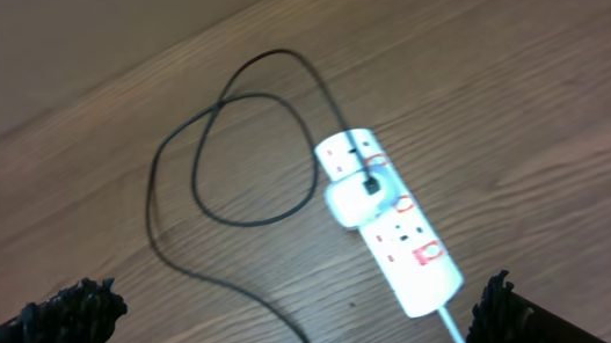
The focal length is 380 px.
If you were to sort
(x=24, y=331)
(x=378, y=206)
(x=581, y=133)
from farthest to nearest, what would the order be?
(x=581, y=133) > (x=378, y=206) > (x=24, y=331)

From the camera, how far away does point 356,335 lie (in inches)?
15.12

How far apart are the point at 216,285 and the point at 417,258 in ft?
0.729

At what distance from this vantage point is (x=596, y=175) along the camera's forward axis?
1.274 feet

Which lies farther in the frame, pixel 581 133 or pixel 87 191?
pixel 87 191

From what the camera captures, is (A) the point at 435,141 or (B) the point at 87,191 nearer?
(A) the point at 435,141

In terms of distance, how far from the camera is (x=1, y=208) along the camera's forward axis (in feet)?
1.677

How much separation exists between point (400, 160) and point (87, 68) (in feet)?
1.447

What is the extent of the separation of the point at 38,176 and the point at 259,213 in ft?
1.086

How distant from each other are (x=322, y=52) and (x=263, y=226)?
23.7 cm

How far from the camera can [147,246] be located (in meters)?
0.454

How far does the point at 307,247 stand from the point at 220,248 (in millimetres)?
103

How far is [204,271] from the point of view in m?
0.432

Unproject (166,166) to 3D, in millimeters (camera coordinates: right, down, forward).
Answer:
(-180, -7, 483)

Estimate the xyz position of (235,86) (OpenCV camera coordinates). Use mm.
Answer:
(-93, -114, 500)

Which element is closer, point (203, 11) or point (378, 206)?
point (378, 206)

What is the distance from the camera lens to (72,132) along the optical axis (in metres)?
0.527

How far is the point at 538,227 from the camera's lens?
38.3cm

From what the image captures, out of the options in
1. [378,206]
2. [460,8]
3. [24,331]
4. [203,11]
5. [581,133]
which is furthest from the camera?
[203,11]

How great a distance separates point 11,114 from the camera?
52.2cm

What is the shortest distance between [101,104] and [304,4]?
0.324 meters

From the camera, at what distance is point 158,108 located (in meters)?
0.513

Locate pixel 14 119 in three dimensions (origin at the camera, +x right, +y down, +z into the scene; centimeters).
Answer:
(-42.4, -7.5, 53.1)
